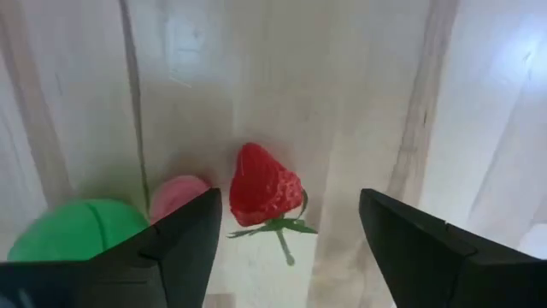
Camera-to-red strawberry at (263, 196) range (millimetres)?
104 mm
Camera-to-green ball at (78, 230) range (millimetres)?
94 mm
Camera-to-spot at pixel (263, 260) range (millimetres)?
153 mm
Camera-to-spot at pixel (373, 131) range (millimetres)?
128 mm
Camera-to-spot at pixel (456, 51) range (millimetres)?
117 mm
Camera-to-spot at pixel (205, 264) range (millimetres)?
85 mm
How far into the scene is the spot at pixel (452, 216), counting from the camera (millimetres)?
155 mm
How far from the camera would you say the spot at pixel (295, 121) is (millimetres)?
122 mm
